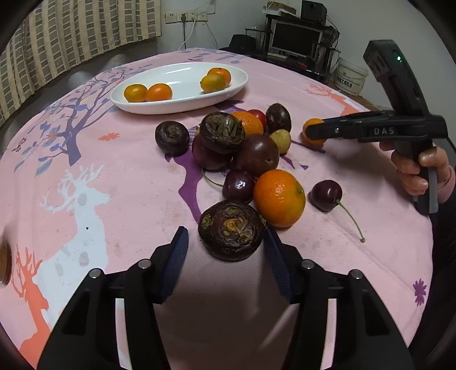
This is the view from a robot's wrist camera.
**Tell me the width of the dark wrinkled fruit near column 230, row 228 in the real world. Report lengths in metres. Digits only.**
0.041

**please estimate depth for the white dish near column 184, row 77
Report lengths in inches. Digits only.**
13.0

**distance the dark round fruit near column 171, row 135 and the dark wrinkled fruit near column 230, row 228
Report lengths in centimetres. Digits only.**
11.4

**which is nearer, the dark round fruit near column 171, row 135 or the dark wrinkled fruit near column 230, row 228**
dark wrinkled fruit

